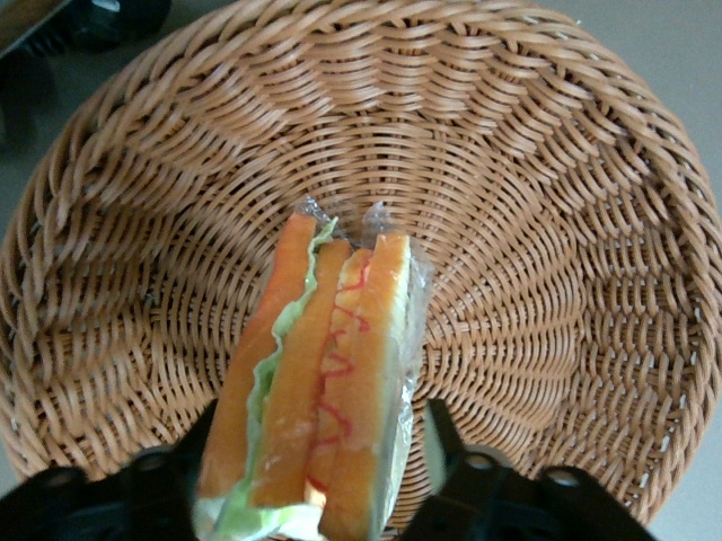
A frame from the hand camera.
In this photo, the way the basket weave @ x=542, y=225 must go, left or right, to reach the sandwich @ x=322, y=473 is left.
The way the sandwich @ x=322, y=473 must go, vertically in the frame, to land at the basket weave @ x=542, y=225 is up.
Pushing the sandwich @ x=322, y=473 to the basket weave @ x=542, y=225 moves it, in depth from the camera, farther
